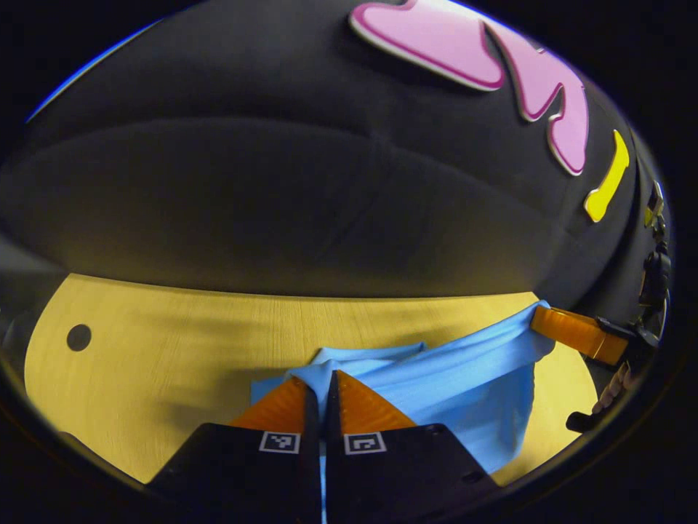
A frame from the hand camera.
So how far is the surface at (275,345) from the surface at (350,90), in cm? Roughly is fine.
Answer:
About 26cm
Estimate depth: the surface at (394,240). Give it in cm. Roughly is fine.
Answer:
About 20cm
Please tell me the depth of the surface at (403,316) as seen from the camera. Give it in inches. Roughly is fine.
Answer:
About 12in
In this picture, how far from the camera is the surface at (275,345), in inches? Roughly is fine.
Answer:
About 9in
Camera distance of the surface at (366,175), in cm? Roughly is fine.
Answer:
About 14cm
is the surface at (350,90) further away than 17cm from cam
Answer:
No
